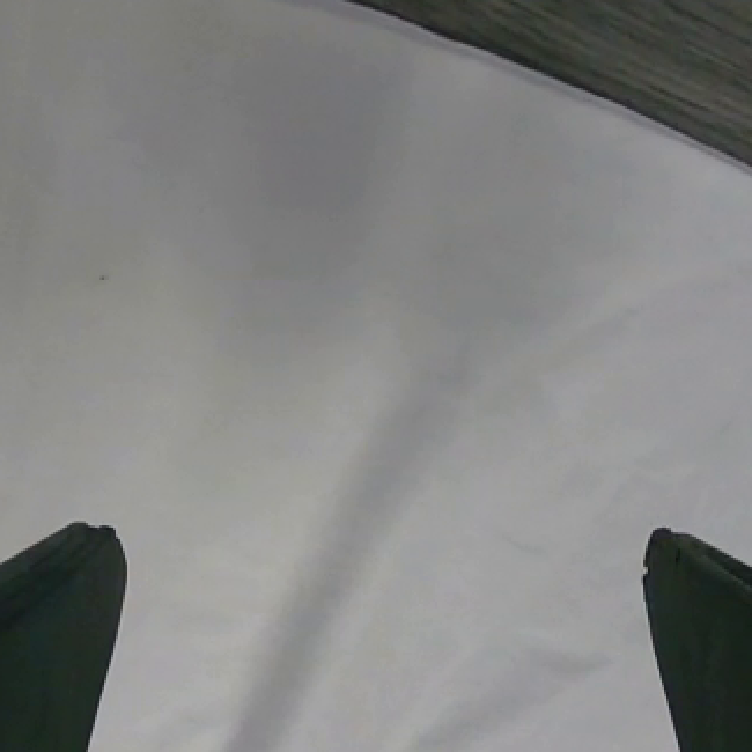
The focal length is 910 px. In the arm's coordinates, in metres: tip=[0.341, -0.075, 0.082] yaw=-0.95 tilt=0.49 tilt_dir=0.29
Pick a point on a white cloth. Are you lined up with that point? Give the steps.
White cloth: pixel (355, 336)
Going straight down, the gripper lands at: (332, 393)
Gap right in the picture ~ 0.006 m
Gap up in the picture ~ 0.013 m
Picture right, in the arm's axes = (cos(yaw), sin(yaw)) = (cos(-0.95), sin(-0.95)) = (0.582, -0.813)
Picture up, in the arm's axes = (-sin(yaw), cos(yaw)) = (0.813, 0.582)
Move = gap right * picture right + gap up * picture up = 0.006 * (0.582, -0.813) + 0.013 * (0.813, 0.582) = (0.014, 0.003) m
New position = tip + move = (0.341, -0.075) + (0.014, 0.003) = (0.355, -0.072) m
Length of the move = sqrt(0.014**2 + 0.003**2) = 0.014 m
Lined up (within 0.02 m)? 0.014 < 0.02, so yes
